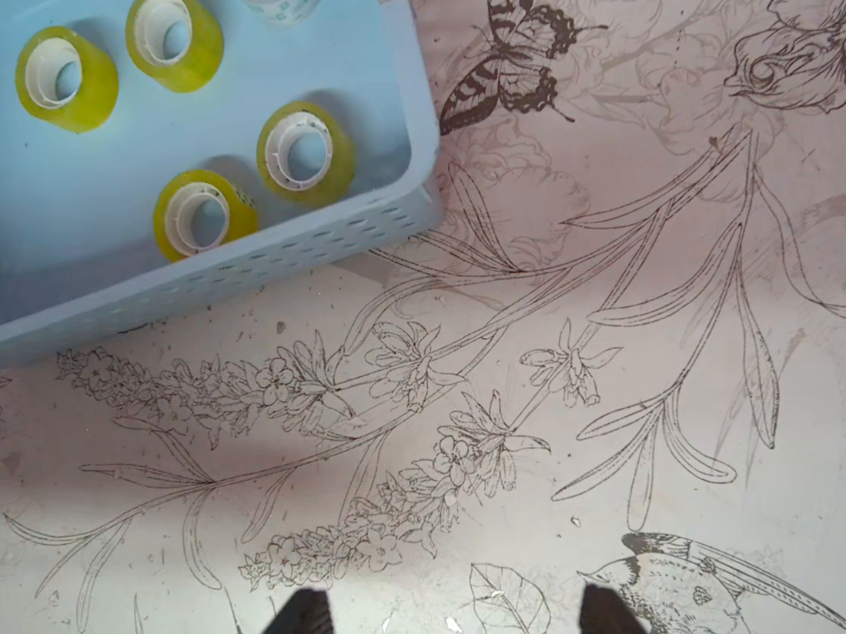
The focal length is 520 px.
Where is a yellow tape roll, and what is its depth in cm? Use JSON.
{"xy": [78, 108], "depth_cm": 28.5}
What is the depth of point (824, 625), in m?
0.23
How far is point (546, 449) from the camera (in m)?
0.25
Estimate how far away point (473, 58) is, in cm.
26.5
